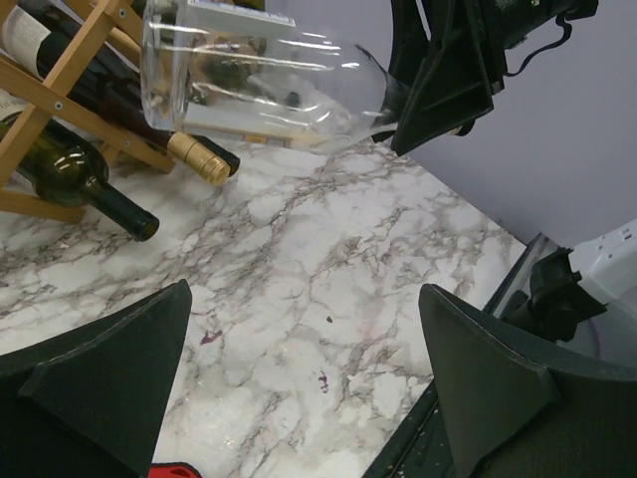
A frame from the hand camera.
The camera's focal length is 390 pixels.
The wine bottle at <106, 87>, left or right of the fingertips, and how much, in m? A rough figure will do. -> Roughly 0.22 meters left.
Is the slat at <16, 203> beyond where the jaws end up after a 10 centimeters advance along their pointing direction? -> Yes
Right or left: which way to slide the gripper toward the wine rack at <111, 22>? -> My answer: left.
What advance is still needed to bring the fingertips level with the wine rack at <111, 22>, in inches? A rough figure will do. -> Looks like 12 inches.
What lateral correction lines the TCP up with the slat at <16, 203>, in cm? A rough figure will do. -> Roughly 29 centimeters left for the slat at <16, 203>.
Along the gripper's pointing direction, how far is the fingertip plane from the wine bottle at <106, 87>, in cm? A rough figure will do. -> 30 centimeters from the fingertips.
